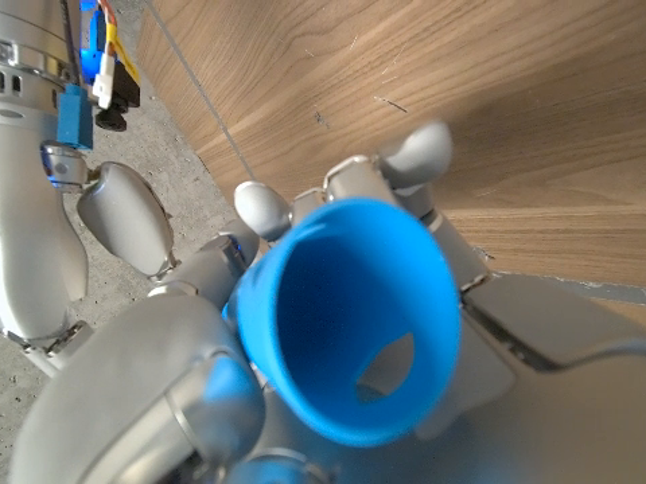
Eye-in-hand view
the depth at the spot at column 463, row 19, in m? 0.216 meters.
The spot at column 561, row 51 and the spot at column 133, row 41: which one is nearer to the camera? The spot at column 561, row 51.
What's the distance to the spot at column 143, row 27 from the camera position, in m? 0.550 meters.
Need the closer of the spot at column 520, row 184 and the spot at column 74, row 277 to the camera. The spot at column 74, row 277.
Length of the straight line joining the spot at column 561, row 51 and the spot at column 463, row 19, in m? 0.066 meters.
